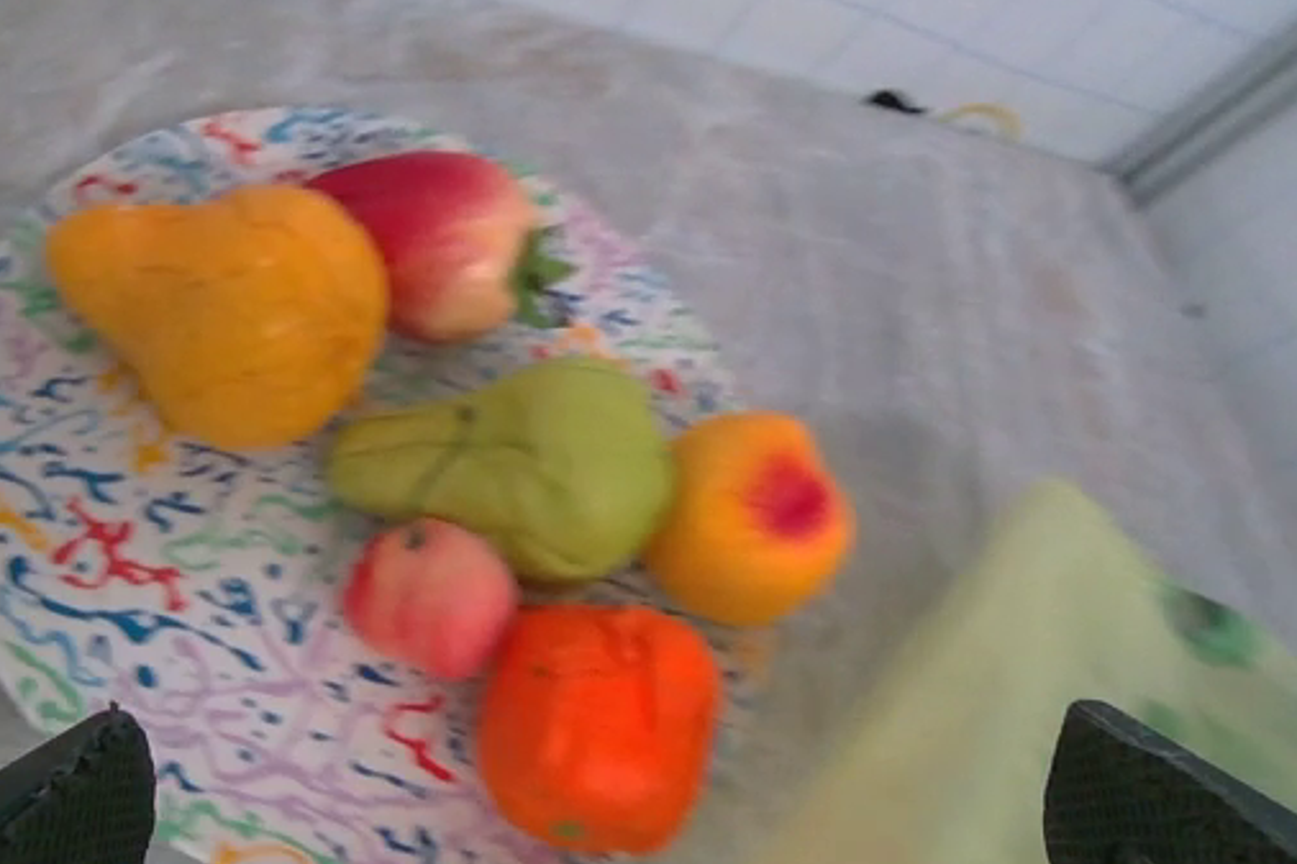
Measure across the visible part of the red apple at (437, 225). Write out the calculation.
True span: about 6.0 cm
Edge pixels: (394, 156), (498, 321)
Span in the image = sqrt((498 - 394)^2 + (321 - 156)^2) = 195 px
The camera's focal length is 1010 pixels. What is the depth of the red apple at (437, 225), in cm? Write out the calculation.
Depth = focal length * true span / span in the image = 1010 * 6.0 / 195 = 31.1 cm
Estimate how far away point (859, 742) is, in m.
0.243
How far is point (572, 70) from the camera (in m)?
0.442
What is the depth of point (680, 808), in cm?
23.6
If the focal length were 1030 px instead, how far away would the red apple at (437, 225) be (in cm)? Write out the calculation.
Depth = focal length * true span / span in the image = 1030 * 6.0 / 195 = 31.7 cm
